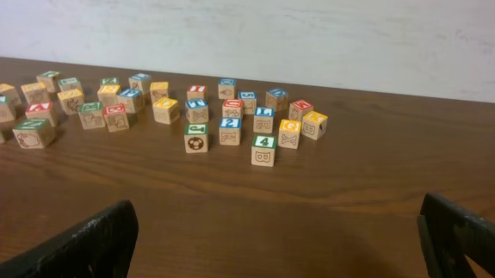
Input: From the camera's view, does putting your hand on the right side of the green block at pixel 262,141 and pushing move the green block at pixel 262,141 toward the cube at pixel 33,132?
Output: Yes.
Input: In a mirrored copy of this image, which would be further left, the cube at pixel 33,132 or the green block at pixel 262,141?
Output: The green block.
